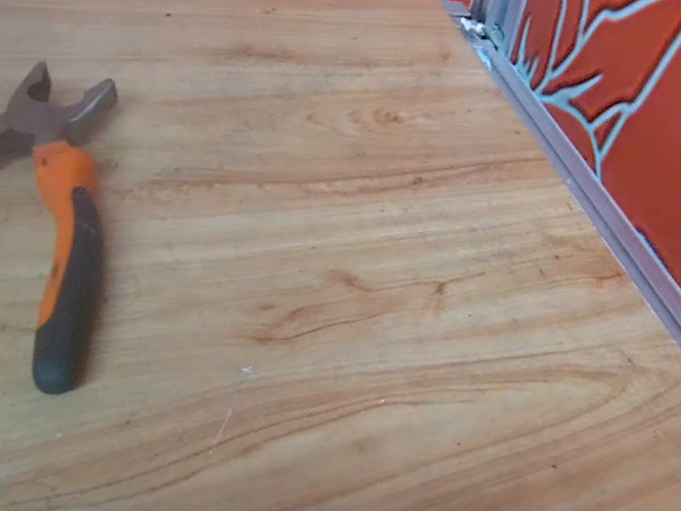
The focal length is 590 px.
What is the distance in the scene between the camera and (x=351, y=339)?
0.238m

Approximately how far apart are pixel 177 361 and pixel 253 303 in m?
0.037

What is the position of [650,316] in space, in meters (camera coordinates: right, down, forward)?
(0.151, 0.027, 0.261)

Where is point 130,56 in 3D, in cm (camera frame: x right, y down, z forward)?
(-10.9, -9.9, 36.3)

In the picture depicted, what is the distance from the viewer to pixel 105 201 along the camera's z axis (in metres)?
0.280

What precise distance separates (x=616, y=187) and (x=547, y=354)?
197mm

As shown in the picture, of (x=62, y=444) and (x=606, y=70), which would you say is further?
(x=606, y=70)

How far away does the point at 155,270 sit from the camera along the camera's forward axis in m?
0.255

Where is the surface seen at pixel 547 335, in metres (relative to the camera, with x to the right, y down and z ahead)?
(0.093, 0.033, 0.248)

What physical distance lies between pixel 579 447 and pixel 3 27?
35.5cm

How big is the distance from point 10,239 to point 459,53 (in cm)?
29.4

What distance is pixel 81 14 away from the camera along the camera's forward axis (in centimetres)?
38.7

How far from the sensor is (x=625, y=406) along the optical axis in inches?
8.83

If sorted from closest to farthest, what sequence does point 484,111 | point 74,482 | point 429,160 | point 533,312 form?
point 74,482, point 533,312, point 429,160, point 484,111

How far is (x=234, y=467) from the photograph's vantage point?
199 millimetres

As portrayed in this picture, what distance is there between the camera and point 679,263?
1.077ft

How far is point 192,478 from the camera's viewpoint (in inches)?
7.68

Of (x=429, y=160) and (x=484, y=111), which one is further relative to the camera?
(x=484, y=111)

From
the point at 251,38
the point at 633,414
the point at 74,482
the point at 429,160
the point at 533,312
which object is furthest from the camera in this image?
the point at 251,38

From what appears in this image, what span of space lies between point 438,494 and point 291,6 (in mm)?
339

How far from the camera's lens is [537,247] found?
0.945ft

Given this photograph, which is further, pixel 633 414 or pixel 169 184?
pixel 169 184

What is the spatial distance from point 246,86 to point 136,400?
0.197m
